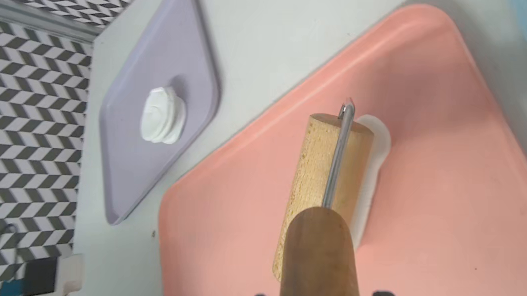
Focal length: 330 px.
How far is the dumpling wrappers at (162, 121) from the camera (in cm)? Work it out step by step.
True size: about 6.6 cm
Endpoints: (161, 142), (165, 87)
Size in pixels = sqrt((165 - 161)^2 + (142 - 87)^2) = 55 px
Depth = focal length * true size / size in pixels = 330 * 6.6 / 55 = 39.6 cm
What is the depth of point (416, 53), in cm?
23.1
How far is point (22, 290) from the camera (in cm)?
31.5
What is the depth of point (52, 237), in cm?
67.4
